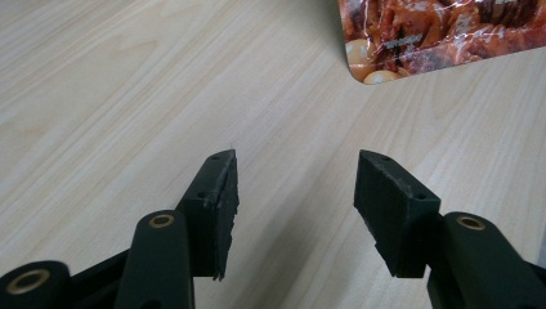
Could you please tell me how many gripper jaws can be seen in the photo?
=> Two jaws.
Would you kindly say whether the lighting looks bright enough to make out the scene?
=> Yes, it's adequately lit.
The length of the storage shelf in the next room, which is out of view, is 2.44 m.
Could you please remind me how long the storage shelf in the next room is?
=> The storage shelf in the next room is 2.44 m long.
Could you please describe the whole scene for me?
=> A pair of dark gripper fingers reaches in from the bottom of the view, held open over a pale surface with a wood-grain pattern. At the top right, part of a glossy package printed with reddish food is visible, cut off by the edge of the photo.
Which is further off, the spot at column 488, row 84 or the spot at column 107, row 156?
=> The spot at column 488, row 84.
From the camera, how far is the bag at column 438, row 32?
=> 17.0 centimetres.
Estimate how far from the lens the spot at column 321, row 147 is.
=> 15.0 centimetres.
